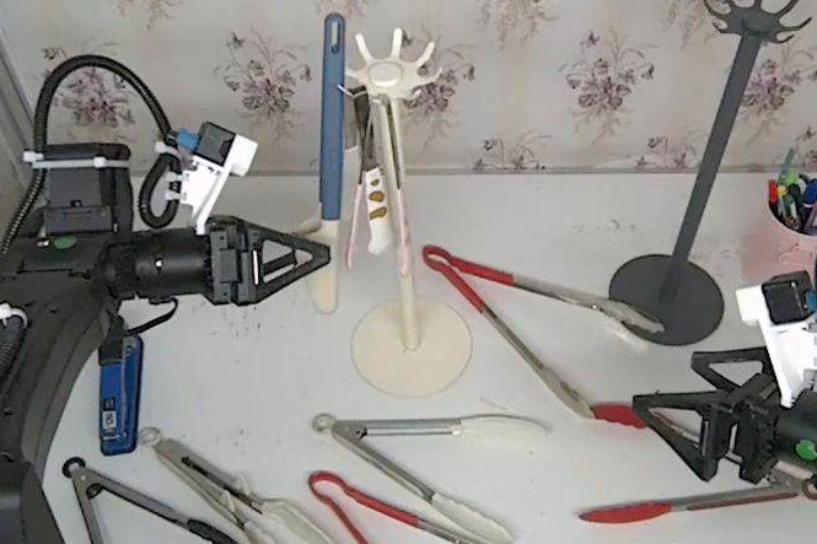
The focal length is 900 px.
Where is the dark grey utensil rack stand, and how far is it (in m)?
(668, 299), 1.085 m
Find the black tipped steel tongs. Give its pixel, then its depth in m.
(91, 478), 0.927 m
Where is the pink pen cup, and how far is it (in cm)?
(797, 202), 104.6 cm
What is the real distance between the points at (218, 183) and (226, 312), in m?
0.375
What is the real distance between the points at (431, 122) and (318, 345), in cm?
35.2
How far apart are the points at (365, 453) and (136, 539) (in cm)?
24.2
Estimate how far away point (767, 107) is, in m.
1.215
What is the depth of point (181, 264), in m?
0.722
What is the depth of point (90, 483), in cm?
92.6
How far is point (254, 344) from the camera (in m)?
1.065
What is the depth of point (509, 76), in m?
1.164
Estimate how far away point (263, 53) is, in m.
1.137
